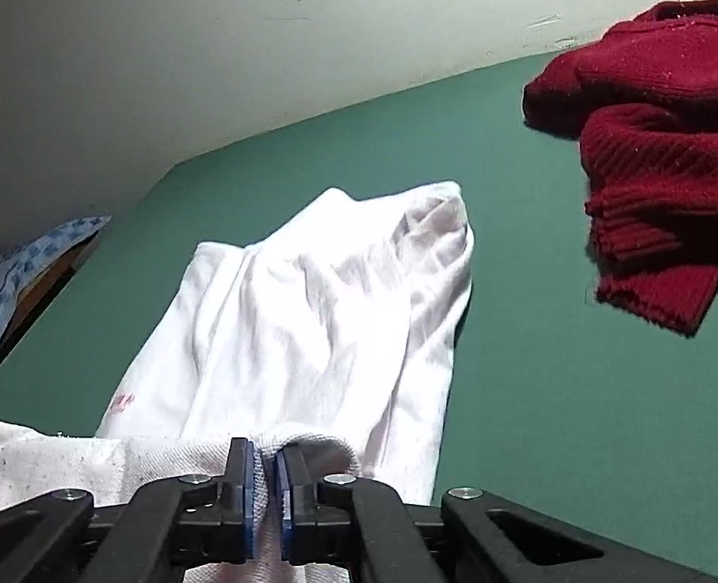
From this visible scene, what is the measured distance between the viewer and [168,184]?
0.747 meters

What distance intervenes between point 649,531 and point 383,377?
13.8 centimetres

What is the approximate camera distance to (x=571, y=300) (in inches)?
11.59

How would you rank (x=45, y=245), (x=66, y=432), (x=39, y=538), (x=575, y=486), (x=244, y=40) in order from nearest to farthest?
1. (x=39, y=538)
2. (x=575, y=486)
3. (x=66, y=432)
4. (x=244, y=40)
5. (x=45, y=245)

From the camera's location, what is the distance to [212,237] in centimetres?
53.9

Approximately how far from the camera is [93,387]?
0.410 metres

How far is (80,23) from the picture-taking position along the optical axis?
69.1 centimetres

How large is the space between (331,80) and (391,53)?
8.7cm

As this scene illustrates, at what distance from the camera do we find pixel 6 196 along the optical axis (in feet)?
3.116

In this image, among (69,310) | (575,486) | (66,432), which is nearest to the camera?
(575,486)

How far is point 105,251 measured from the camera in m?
0.642

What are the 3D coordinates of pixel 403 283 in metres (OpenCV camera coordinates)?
(0.024, -0.004, 0.312)

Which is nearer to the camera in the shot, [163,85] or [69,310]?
[69,310]

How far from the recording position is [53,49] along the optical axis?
726 millimetres

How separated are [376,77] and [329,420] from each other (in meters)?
0.528

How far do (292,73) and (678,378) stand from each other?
0.602 meters

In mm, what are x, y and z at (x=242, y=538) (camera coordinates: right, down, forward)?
(-19, 42, 91)

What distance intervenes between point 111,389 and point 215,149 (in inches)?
19.03

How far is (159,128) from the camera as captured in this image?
78.8 cm

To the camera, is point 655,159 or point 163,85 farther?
point 163,85

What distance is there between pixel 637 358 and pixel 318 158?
0.420 meters

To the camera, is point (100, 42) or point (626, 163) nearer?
point (626, 163)

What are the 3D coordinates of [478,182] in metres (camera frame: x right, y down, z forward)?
(0.091, -0.082, 0.427)
